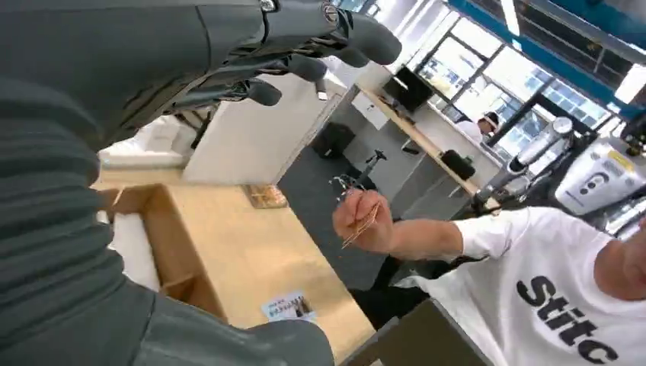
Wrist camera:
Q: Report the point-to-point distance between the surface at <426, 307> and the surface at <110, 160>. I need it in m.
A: 0.44
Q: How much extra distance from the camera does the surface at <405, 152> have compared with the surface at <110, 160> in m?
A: 2.09
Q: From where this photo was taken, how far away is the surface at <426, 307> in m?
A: 0.25
